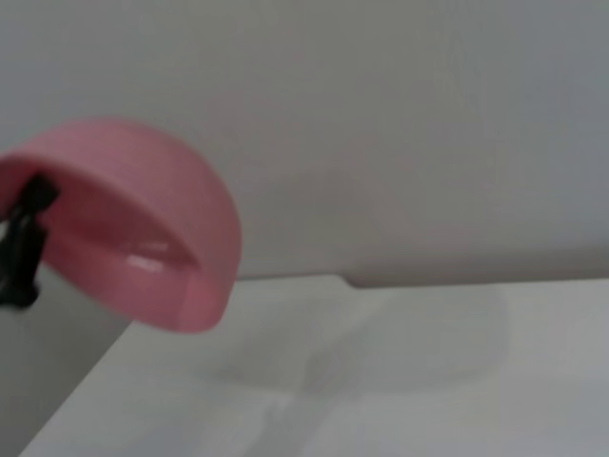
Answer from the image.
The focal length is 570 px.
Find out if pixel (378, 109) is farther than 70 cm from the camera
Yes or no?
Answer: No
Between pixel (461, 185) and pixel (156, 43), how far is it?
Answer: 27.1 cm
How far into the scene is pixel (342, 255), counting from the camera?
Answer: 58.0 cm
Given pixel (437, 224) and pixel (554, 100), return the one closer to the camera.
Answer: Pixel (554, 100)
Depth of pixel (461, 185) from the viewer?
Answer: 44.0 cm
